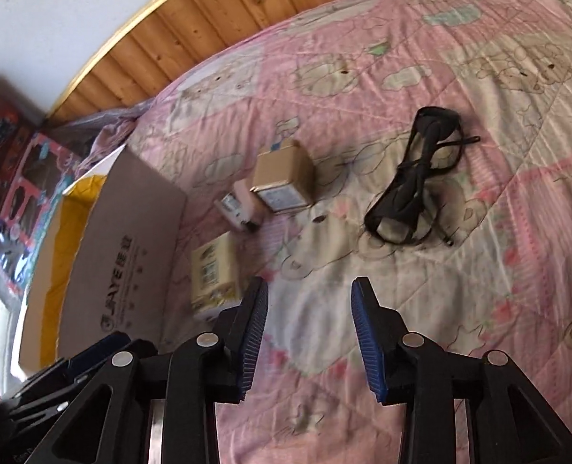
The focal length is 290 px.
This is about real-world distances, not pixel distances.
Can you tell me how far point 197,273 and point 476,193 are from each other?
0.268m

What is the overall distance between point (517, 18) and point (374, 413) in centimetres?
54.8

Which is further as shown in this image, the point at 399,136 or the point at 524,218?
the point at 399,136

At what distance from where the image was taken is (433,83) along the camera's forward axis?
26.9 cm

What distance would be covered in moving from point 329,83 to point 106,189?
31.4cm

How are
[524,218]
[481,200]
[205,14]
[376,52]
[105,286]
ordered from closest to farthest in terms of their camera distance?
[524,218]
[481,200]
[105,286]
[376,52]
[205,14]

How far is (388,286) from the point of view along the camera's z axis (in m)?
0.209

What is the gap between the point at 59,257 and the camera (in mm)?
375

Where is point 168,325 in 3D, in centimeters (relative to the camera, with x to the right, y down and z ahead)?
(-13.5, 10.9, 30.2)

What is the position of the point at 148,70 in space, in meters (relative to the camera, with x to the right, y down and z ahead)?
(-0.370, -0.415, 0.612)

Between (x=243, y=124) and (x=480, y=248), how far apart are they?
35.2 cm

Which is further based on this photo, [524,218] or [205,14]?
[205,14]

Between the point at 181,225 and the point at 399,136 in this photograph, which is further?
the point at 181,225

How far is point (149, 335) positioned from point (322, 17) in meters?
0.634

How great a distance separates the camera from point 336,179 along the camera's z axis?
278 mm

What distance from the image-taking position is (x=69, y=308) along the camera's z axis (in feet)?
0.682

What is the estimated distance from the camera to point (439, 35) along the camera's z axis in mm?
300

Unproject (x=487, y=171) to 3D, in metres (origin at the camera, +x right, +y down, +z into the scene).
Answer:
(0.173, -0.050, 0.201)

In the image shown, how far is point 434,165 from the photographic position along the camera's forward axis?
0.231 metres

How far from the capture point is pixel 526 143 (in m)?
0.188

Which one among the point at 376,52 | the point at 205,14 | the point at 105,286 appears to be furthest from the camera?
the point at 205,14

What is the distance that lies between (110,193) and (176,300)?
14.1 cm

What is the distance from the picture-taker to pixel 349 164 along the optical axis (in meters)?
0.278
